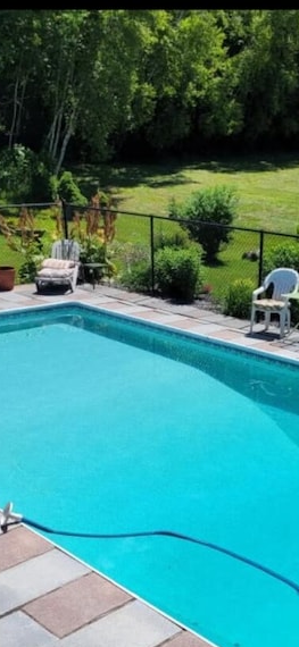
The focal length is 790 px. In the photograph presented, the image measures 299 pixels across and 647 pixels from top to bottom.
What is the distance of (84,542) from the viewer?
5312 millimetres

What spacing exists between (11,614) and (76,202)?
14.5 m

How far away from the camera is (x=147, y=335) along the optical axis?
10.7m

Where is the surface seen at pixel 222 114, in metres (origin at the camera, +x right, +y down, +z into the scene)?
(2.87, -7.85, 32.48)

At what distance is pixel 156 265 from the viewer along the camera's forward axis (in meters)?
12.2

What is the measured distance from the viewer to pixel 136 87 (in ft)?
87.8

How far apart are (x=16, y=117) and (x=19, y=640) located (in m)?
23.2

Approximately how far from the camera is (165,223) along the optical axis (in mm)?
19021

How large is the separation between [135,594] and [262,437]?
341 centimetres

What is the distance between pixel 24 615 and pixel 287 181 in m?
27.2

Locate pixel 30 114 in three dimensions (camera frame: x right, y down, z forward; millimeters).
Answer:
(-3599, -6276, 26781)

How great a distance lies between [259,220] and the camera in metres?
22.1

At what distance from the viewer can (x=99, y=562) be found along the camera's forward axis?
16.4 feet

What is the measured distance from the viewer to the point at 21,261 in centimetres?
1513

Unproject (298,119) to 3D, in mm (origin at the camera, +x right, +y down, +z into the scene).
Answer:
(6514, -8657, 36304)

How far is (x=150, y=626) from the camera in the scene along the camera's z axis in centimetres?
387
